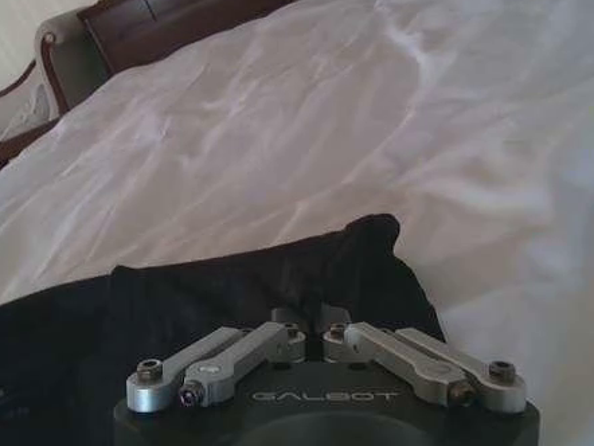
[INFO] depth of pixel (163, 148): 707 millimeters.
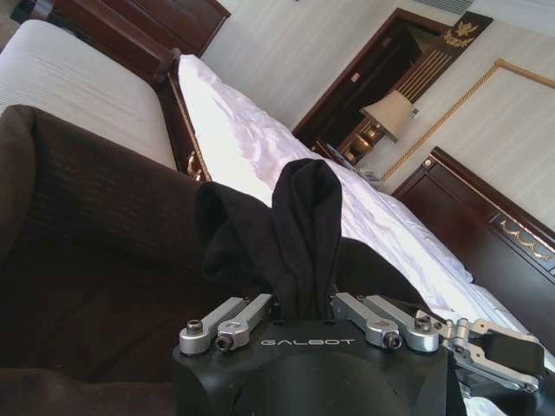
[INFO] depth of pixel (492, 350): 236 millimeters.
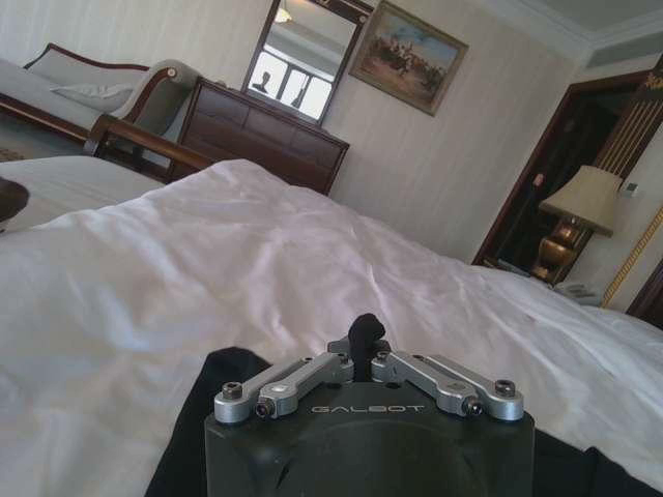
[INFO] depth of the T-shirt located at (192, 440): 264 millimeters.
